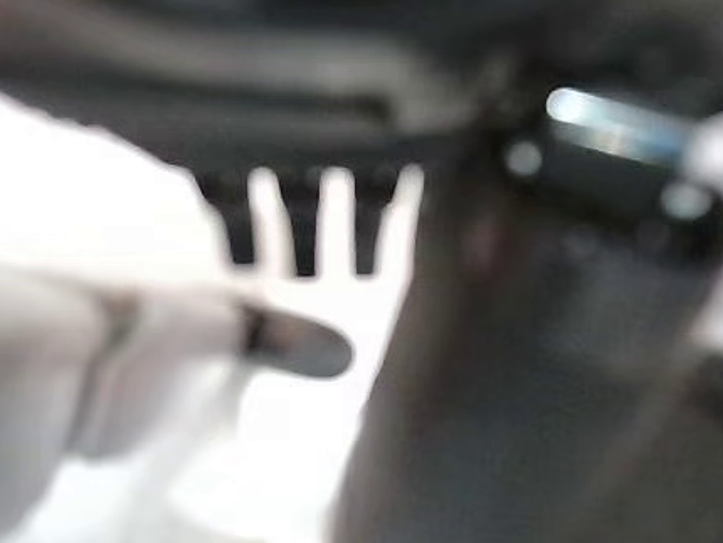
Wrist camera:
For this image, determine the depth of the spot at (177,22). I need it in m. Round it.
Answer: Maybe 0.05 m.
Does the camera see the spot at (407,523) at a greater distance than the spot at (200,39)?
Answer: yes
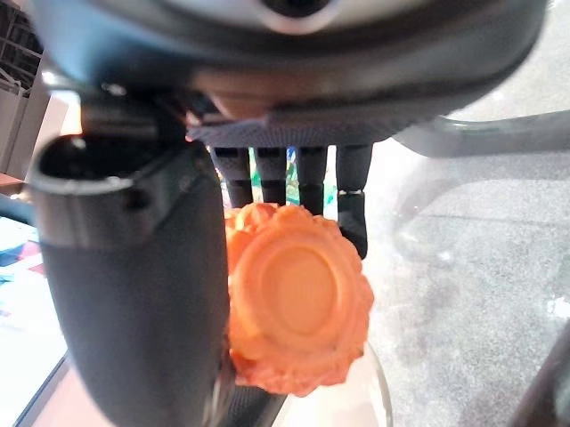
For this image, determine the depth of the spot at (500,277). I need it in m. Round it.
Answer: Maybe 0.46 m.
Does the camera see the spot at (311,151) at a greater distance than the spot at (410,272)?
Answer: no
